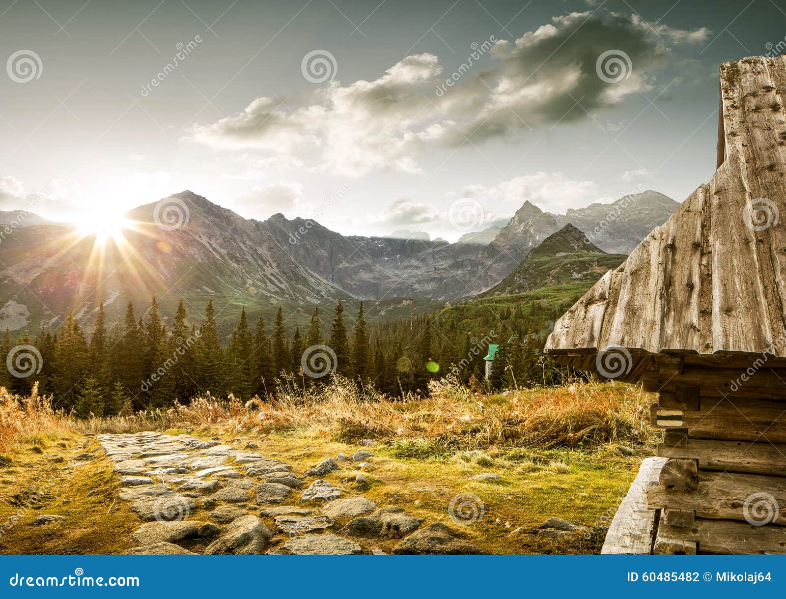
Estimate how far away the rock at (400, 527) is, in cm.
418.0
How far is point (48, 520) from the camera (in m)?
4.086
